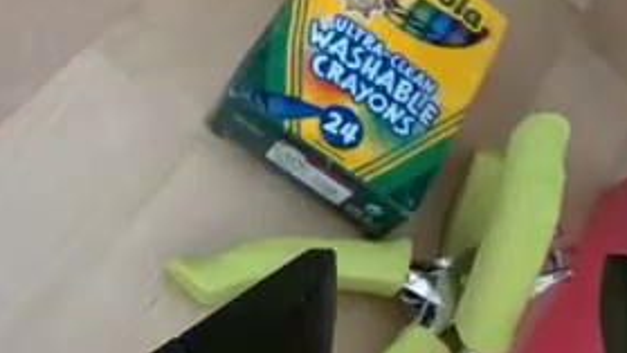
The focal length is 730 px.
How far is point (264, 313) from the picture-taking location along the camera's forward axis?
0.273 ft

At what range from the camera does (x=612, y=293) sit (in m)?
0.097

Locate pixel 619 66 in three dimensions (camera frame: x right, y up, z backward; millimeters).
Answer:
(147, 53, -333)

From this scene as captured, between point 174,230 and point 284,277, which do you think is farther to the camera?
point 174,230

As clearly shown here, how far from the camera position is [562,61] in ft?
1.054

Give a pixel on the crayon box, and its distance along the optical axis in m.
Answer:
(356,70), 0.250 m

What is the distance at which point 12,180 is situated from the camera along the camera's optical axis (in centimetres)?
22.6

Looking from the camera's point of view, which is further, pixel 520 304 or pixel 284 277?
pixel 520 304

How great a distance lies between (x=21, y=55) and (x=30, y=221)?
0.175ft

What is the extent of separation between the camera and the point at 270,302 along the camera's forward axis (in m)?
0.086

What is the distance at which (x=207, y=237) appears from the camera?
0.792 feet

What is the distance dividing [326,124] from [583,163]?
133 mm

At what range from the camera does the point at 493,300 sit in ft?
0.714

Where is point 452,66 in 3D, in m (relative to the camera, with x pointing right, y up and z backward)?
(0.052, 0.041, -0.264)

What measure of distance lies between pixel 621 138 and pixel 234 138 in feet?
0.596

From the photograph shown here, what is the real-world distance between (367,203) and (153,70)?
0.084m

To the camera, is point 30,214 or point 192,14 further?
point 192,14

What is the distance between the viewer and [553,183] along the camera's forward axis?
8.44 inches
